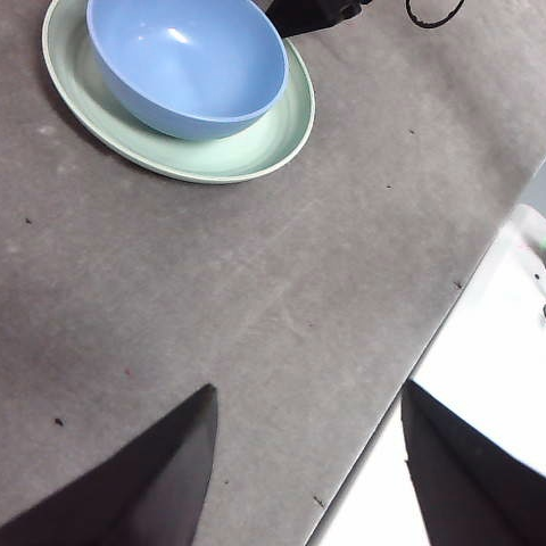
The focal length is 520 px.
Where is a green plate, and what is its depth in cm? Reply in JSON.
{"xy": [258, 150], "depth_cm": 40.8}
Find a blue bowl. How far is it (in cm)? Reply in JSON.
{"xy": [197, 67], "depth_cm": 41.1}
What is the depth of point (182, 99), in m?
0.397
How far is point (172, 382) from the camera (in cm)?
31.3
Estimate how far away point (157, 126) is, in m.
0.352
